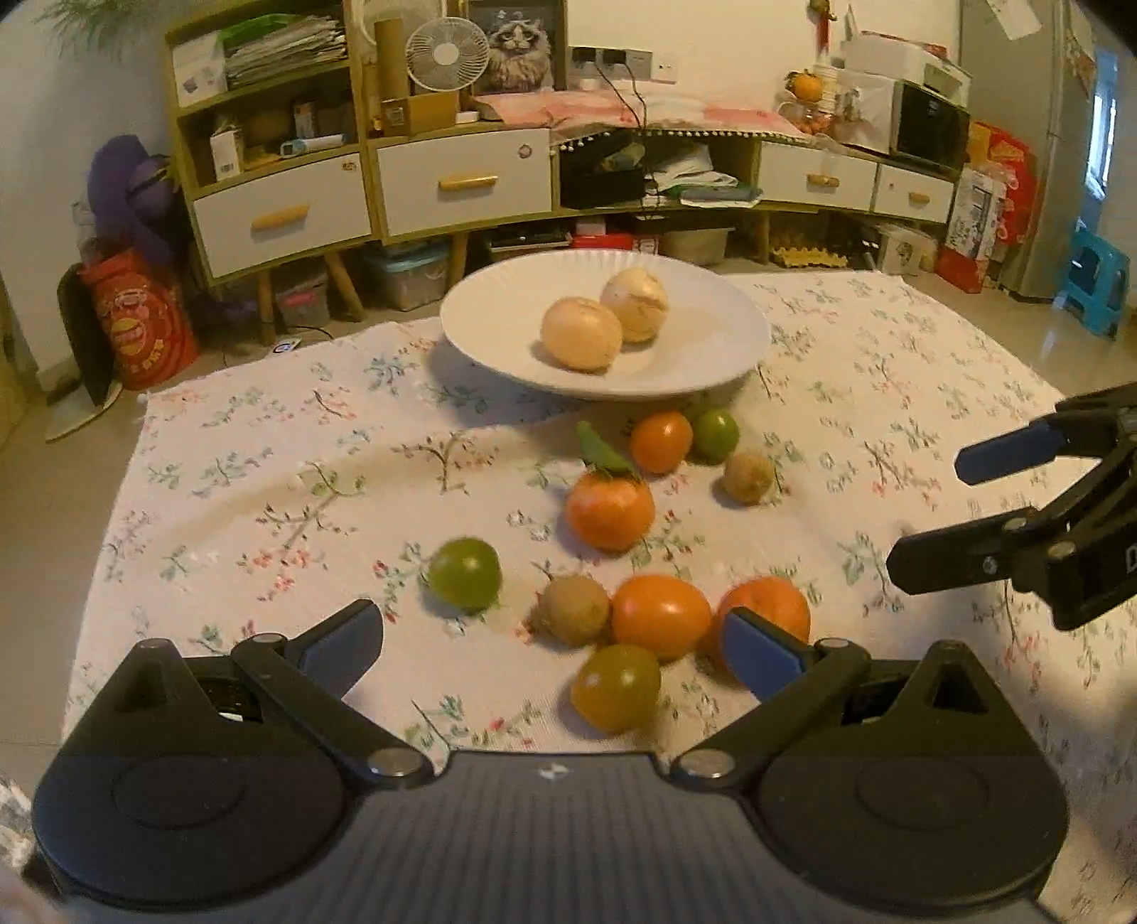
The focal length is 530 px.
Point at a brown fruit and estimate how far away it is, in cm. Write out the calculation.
Pixel: (574, 609)
Edge pixels: (574, 574), (574, 647)
Size in the image = 647 - 574 = 73 px
Actual size: about 2.7 cm
Distance = focal length * actual size / size in the image = 530 * 2.7 / 73 = 19.6 cm
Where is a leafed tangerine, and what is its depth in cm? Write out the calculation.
Pixel: (610, 509)
Edge pixels: (565, 500), (651, 525)
Size in the image = sqrt((651 - 565)^2 + (525 - 500)^2) = 90 px
Actual size: about 3.9 cm
Distance = focal length * actual size / size in the image = 530 * 3.9 / 90 = 23.0 cm
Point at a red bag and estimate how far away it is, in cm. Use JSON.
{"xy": [139, 320], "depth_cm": 88.9}
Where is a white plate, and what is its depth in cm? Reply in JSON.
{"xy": [697, 359], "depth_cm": 31.7}
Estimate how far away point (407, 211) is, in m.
0.96
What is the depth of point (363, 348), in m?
0.35
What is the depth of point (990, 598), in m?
0.19
